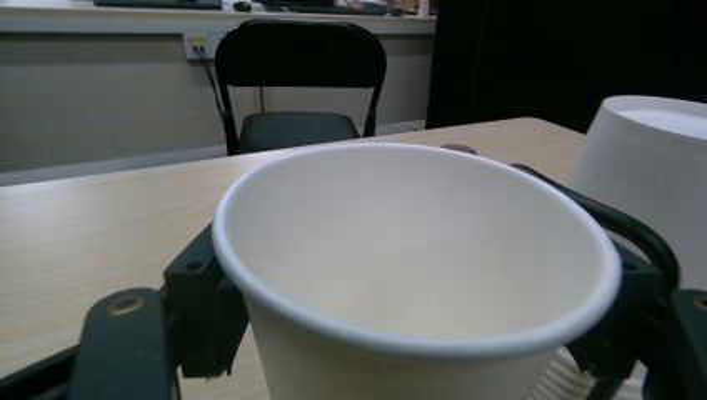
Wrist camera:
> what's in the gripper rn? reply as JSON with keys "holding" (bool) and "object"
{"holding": true, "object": "white cup"}
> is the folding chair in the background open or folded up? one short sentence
The chair is open.
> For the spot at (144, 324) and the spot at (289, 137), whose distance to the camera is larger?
the spot at (289, 137)
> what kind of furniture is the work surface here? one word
Table
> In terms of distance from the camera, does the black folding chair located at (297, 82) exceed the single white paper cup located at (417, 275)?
yes
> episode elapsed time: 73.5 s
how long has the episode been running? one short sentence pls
The episode has been running for 73.5 s.
